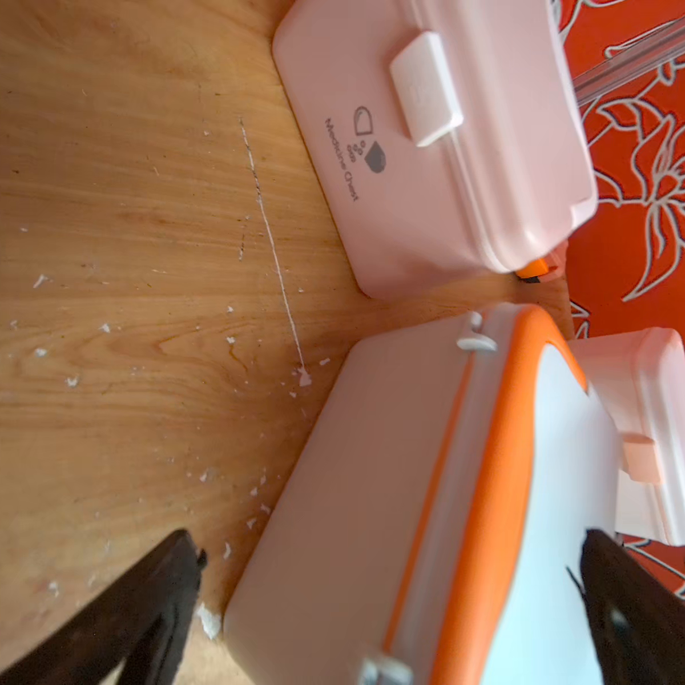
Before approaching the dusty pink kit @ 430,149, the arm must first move 2.3 cm to the right and 7.5 cm up.
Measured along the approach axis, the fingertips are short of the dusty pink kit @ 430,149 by 18.9 cm.
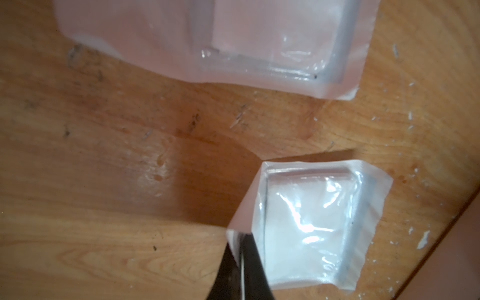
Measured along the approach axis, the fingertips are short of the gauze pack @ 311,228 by 1.2 cm.
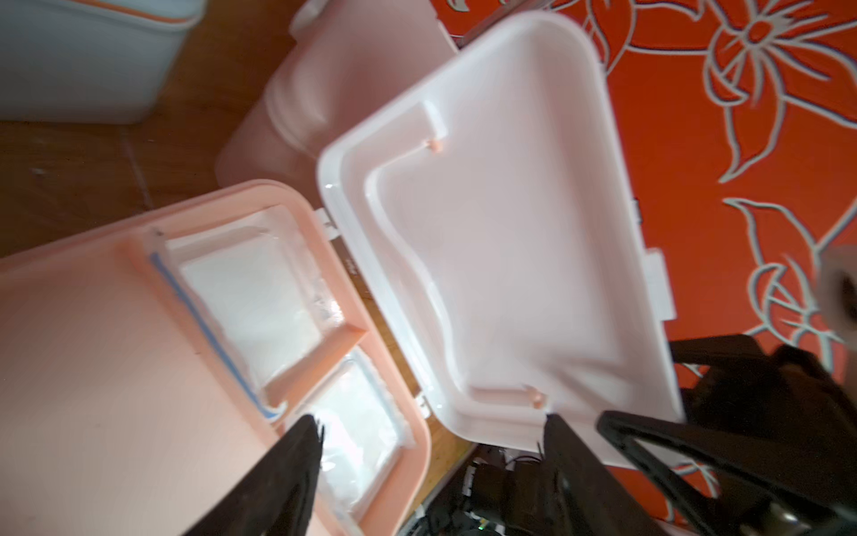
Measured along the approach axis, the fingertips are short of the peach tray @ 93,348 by 3.3 cm.
